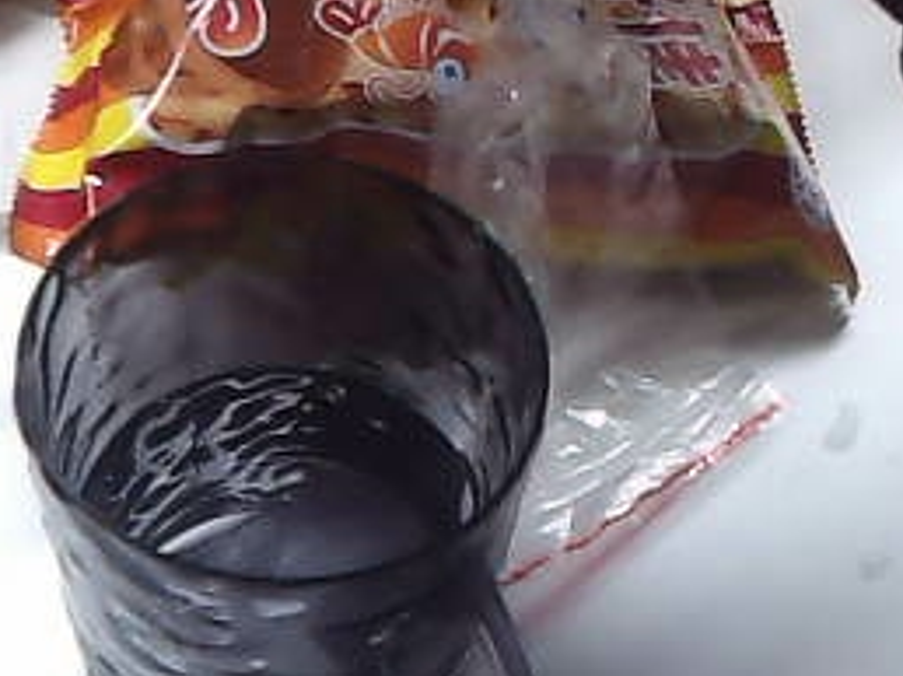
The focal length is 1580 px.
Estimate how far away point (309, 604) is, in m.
0.21
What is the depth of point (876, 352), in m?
0.36
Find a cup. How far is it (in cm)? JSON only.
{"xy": [278, 359], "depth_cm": 28.0}
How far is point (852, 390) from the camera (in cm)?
35.4
